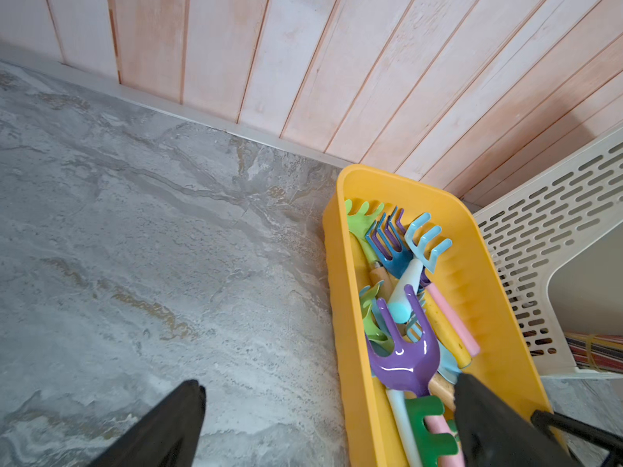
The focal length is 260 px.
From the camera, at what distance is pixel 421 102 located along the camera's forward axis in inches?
14.63

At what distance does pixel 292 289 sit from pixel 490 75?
0.379 metres

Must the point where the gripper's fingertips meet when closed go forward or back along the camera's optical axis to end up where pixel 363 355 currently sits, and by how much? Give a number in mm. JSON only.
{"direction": "forward", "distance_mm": 110}

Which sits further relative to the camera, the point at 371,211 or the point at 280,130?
the point at 280,130

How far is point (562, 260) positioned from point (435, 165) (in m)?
0.236

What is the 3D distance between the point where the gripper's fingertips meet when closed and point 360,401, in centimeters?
12.9

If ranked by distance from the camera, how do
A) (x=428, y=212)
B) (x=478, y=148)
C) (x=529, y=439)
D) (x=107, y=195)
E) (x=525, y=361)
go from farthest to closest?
(x=478, y=148) > (x=428, y=212) > (x=525, y=361) > (x=107, y=195) > (x=529, y=439)

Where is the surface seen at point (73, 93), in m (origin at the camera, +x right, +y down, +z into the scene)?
(-0.234, -0.130, 0.277)

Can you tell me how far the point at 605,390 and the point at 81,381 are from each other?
784mm

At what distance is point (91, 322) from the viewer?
205mm

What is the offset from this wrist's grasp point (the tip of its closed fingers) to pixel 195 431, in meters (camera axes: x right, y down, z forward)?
(-0.046, 0.012, -0.002)

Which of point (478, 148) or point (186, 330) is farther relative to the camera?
point (478, 148)

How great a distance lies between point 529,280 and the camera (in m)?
0.356

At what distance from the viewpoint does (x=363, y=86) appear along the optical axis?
1.131 ft

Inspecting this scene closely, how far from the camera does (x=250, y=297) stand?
263 mm

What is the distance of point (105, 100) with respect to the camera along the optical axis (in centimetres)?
29.0

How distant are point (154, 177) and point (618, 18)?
0.567 m

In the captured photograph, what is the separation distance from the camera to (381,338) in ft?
0.905

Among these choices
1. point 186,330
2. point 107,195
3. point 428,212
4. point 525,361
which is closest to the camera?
point 186,330

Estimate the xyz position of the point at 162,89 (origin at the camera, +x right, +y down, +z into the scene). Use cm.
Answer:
(-17.3, -15.8, 32.2)

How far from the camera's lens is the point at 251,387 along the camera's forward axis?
228mm

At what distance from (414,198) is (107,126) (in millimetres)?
362

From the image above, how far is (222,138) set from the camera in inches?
13.24

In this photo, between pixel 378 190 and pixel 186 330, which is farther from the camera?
pixel 378 190

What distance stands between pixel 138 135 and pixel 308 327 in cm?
26.0

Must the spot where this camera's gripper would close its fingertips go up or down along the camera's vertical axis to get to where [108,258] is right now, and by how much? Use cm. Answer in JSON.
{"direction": "up", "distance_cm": 3.3}

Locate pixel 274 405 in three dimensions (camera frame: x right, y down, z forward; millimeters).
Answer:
(-31, 140, 228)
